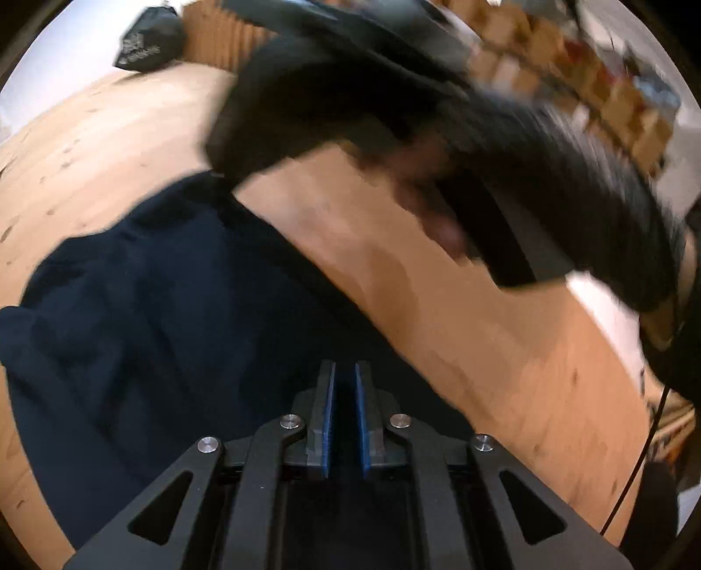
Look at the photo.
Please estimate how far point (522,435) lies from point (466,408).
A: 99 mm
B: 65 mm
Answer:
B
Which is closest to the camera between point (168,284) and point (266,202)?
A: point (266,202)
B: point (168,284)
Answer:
B
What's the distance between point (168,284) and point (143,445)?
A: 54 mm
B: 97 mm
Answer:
B
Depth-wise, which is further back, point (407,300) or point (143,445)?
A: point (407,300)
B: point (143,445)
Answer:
A
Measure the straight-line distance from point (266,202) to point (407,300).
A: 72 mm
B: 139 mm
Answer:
B
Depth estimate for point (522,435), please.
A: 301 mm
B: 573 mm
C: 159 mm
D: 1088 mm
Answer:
C
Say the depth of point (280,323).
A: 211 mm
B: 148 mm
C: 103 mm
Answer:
B
